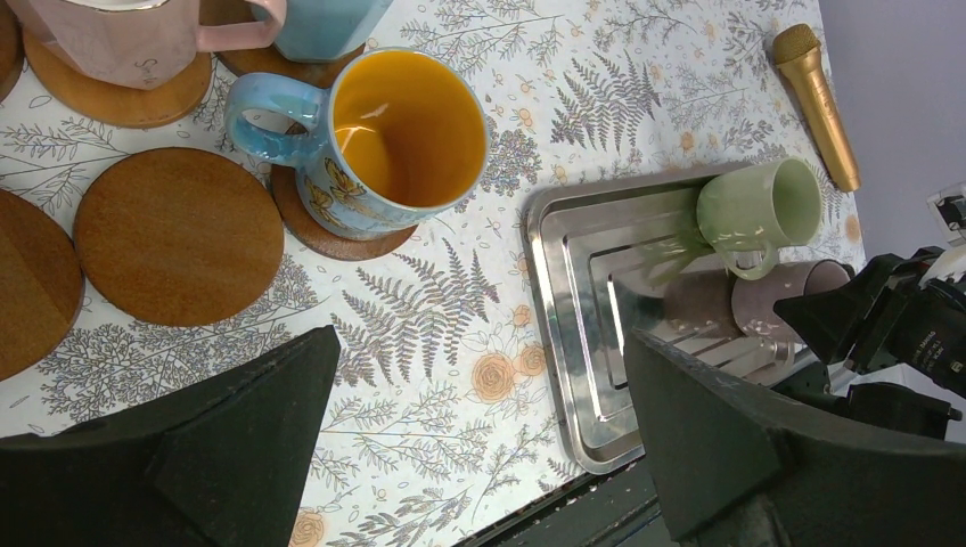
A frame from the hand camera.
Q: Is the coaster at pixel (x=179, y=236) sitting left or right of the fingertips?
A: left
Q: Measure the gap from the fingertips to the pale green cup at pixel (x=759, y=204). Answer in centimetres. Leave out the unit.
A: 41.6
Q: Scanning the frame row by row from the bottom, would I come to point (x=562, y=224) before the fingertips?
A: no
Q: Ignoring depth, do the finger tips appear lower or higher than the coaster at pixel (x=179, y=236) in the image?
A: lower
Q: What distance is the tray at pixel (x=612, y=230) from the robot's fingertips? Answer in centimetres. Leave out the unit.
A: 35.0
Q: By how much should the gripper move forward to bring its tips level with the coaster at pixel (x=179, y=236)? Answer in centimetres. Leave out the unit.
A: 12.5
